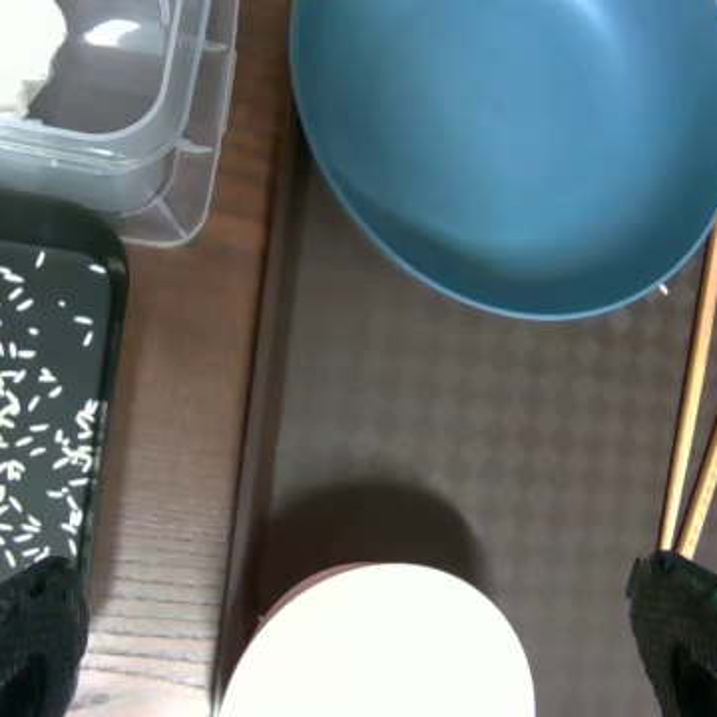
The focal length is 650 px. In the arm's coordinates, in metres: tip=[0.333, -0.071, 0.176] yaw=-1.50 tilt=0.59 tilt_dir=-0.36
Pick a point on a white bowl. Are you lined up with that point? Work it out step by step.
White bowl: pixel (379, 648)
Going straight down, the gripper lands at: (233, 472)
Error right in the image ≈ 0.050 m
Error up in the image ≈ -0.062 m
Image right, in the arm's axes = (cos(yaw), sin(yaw)) = (cos(-1.50), sin(-1.50)) = (0.071, -0.997)
Image up, in the arm's axes = (-sin(yaw), cos(yaw)) = (0.997, 0.071)
Move = error right × image right + error up × image up = 0.050 × (0.071, -0.997) + (-0.062) × (0.997, 0.071) = (-0.058, -0.054) m
New position = tip + move = (0.333, -0.071) + (-0.058, -0.054) = (0.275, -0.125) m
Distance to move = √((-0.058)² + (-0.054)²) = 0.079 m
Lined up (within 0.02 m)? 0.079 ≥ 0.02, so no
